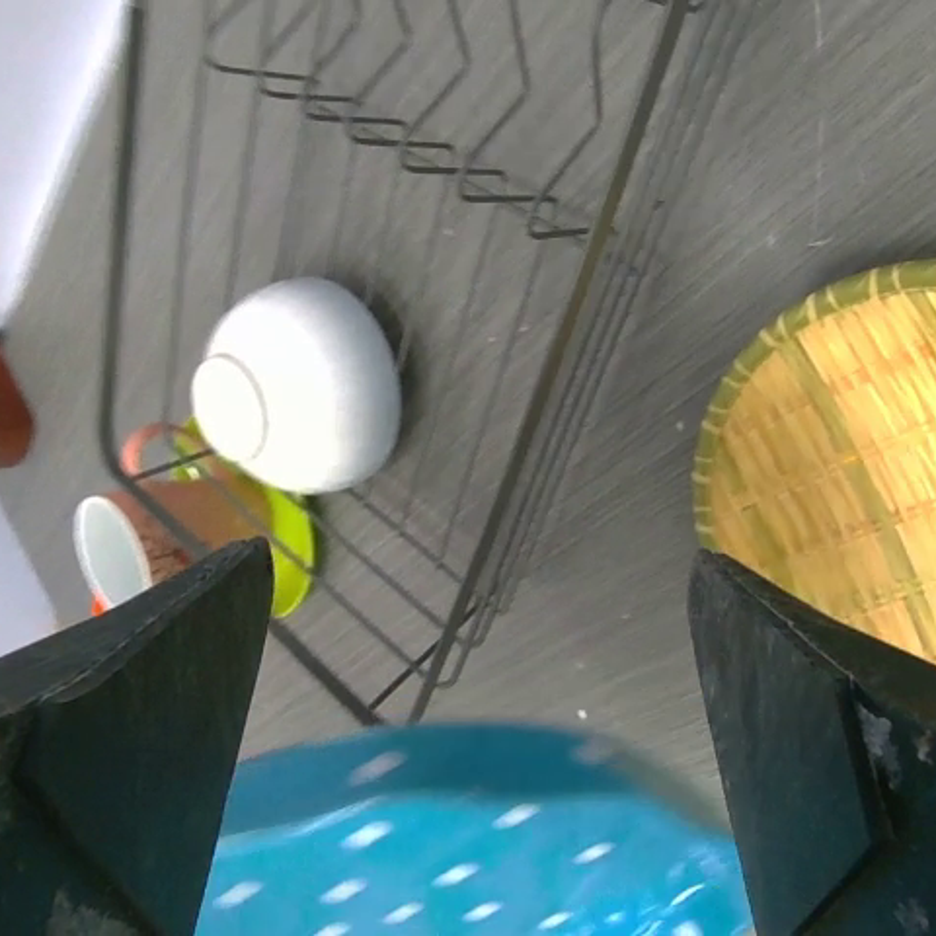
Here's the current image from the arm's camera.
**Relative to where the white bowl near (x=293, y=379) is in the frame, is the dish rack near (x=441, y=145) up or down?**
up

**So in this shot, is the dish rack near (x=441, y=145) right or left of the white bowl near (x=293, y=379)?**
right

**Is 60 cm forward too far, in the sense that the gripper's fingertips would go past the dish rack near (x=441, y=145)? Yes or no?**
yes

